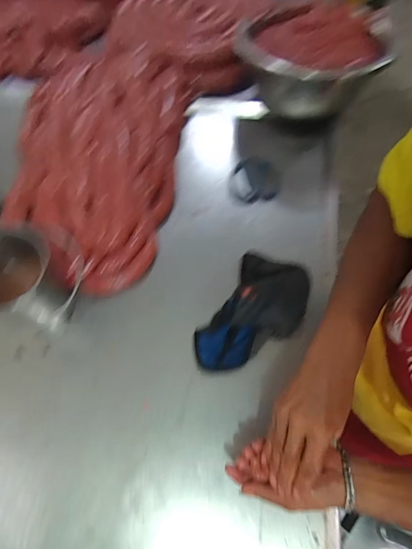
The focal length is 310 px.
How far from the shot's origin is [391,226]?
370 millimetres

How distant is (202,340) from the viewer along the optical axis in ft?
1.617

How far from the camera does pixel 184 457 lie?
1.446ft

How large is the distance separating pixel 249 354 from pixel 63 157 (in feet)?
1.548

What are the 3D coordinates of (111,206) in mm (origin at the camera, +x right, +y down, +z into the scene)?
(-161, -100, 556)

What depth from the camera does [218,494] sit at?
41.1 cm

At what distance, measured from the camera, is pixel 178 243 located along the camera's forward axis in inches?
23.38

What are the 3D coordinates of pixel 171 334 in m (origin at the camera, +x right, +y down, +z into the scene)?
(-0.063, 0.117, 0.545)

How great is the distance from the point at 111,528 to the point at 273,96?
80.0 cm

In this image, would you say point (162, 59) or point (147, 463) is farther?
point (162, 59)

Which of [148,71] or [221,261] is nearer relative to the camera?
[221,261]

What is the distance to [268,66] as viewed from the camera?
61.5cm

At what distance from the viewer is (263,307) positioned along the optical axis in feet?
1.625

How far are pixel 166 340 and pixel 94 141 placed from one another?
37.3cm

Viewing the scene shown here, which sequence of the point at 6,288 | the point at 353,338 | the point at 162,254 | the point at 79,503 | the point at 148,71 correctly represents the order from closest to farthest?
the point at 353,338 → the point at 79,503 → the point at 6,288 → the point at 162,254 → the point at 148,71

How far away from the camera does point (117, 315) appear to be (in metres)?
0.543

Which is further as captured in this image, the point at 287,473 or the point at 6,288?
the point at 6,288

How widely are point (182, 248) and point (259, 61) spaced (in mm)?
339

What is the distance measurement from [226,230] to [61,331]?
35.3cm

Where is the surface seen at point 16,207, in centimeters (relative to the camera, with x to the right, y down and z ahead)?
(-34.0, -10.5, 58.4)

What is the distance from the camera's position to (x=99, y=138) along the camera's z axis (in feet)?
1.989

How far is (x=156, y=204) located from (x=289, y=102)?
0.325 m

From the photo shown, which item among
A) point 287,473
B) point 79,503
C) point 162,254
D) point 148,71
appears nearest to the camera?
point 287,473
